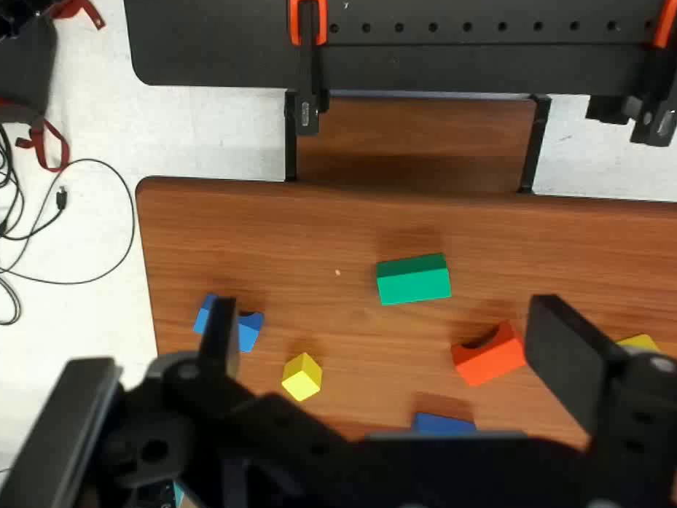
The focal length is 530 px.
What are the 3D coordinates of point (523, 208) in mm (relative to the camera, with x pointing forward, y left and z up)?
(464, -155, 39)

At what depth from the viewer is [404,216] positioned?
1.557ft

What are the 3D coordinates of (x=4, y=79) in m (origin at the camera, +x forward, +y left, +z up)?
(1.125, 0.734, 0.386)

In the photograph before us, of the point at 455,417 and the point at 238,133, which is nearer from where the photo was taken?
the point at 455,417

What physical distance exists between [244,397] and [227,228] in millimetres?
411

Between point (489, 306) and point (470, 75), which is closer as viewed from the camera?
point (470, 75)

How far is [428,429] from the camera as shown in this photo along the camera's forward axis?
1.841 feet

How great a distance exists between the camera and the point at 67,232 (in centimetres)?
137.8

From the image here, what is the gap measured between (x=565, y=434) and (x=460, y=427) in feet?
0.343

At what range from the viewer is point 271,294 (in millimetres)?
521

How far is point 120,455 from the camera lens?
10.5cm

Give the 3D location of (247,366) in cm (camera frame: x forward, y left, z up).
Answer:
(56.1, 9.7, -11.9)

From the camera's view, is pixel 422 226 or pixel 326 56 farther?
pixel 422 226

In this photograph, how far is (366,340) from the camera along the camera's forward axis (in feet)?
1.749

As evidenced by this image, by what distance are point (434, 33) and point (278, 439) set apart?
398 millimetres

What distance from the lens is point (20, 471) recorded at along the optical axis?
81mm

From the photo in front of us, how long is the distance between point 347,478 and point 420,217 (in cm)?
41.0

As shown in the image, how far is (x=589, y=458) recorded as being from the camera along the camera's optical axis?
8.3cm

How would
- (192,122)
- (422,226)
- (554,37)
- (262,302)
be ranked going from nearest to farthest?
(554,37) → (422,226) → (262,302) → (192,122)

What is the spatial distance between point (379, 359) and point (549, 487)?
0.461 metres

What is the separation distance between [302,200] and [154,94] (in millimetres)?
869

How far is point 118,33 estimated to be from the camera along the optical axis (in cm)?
114.5

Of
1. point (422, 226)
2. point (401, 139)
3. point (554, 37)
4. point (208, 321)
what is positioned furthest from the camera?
point (401, 139)
